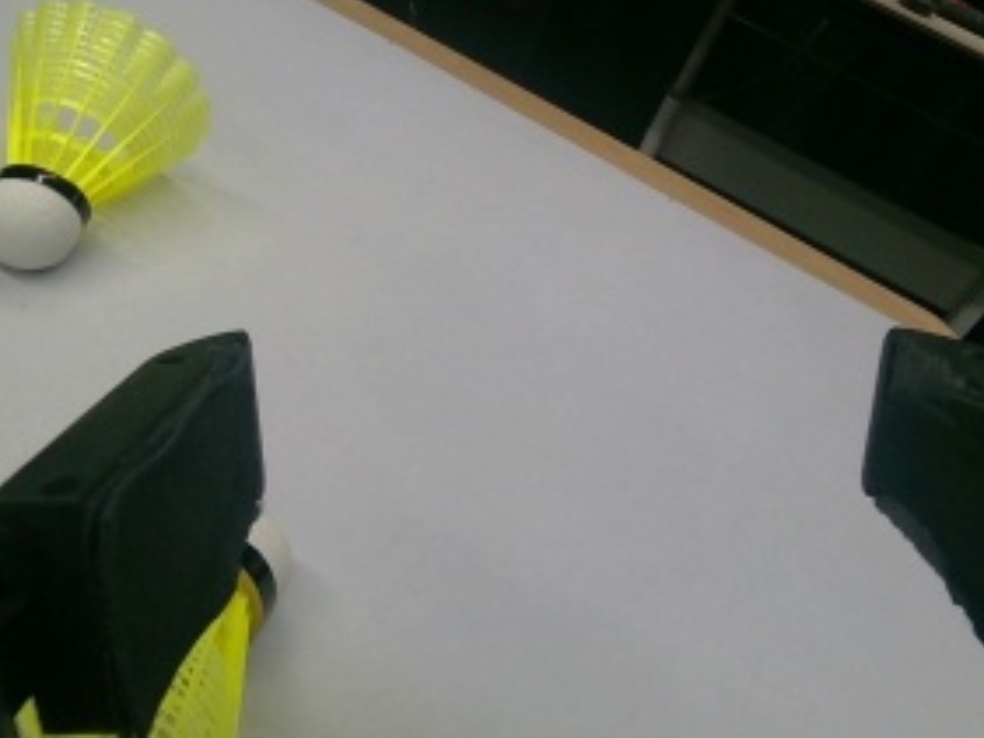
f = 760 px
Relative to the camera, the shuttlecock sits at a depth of 23.5 cm.
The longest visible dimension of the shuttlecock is 7.4 cm.
